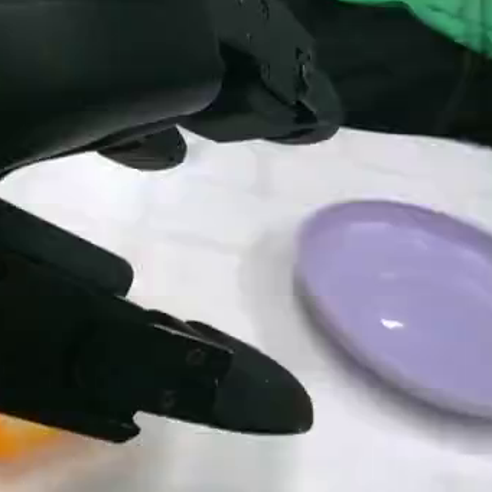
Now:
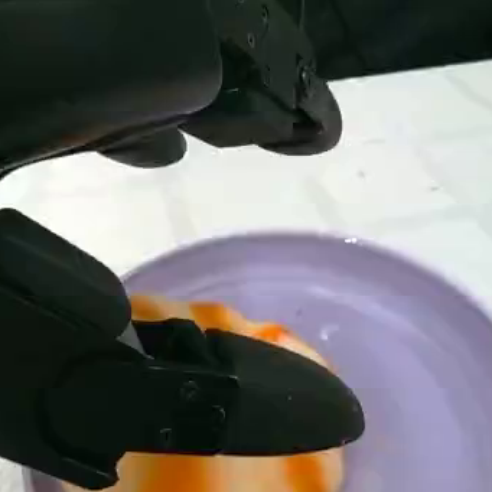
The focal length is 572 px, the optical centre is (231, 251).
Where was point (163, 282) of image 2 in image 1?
[357, 214]
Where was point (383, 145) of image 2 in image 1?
out of view
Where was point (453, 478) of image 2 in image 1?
out of view
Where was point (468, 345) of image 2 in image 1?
out of view
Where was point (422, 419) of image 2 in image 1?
out of view
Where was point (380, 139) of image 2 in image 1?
out of view
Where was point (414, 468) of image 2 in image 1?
out of view
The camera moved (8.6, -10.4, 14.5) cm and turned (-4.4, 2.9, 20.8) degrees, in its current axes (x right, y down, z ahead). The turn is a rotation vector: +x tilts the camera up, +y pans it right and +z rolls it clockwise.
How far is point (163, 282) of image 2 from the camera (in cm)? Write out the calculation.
In image 1: (357, 214)
Lens distortion: small
Without the rotation = (357, 214) rotated by (4.4, -2.9, -20.8) degrees = (300, 134)
Shift in y = 134 - 282 = -148 px
Pixels from centre = 134 - 251 = -117 px
Depth = (focal length * move down - pixels from centre * move ahead) / shift = (572 * (-10.4) - (-117) * 14.5) / (-148) = (-5948.8 - (-1696.5)) / (-148) = -4252.3 / (-148) = 28.7 cm
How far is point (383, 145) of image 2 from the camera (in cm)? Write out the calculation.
In image 1: out of view, so can't triangulate
Depth by eye ≈ 43.2 cm
